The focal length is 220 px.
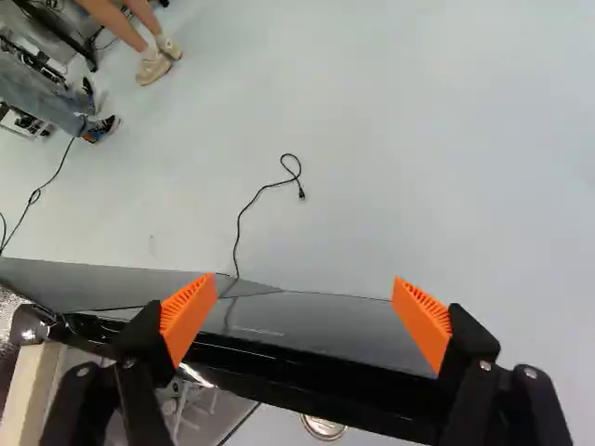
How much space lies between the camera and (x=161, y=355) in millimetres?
113

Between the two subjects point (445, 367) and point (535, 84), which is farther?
point (535, 84)

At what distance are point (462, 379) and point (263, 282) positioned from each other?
1.040 m

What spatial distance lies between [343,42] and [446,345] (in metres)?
1.649

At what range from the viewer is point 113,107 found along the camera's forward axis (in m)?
1.767

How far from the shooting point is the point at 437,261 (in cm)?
89.6

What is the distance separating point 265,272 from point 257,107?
3.258ft

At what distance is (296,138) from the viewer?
121.7 cm

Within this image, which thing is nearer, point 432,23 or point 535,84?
point 535,84

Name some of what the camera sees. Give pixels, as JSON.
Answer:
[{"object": "can", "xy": [324, 428]}, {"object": "cable", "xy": [244, 209]}]

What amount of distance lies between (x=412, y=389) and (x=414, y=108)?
4.091 feet

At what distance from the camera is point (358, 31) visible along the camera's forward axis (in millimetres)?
1263

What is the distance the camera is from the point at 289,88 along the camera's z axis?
1306 mm

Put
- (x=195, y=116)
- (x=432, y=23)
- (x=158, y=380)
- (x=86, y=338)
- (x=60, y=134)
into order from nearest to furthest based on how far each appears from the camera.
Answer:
(x=158, y=380) → (x=86, y=338) → (x=432, y=23) → (x=195, y=116) → (x=60, y=134)

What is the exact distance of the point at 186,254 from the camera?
1244 millimetres

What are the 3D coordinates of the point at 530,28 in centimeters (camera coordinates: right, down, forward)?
(107.9, -99.6, 101.0)

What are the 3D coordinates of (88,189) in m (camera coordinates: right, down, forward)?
(-1.623, -0.327, 1.615)

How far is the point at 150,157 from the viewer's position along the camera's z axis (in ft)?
4.919
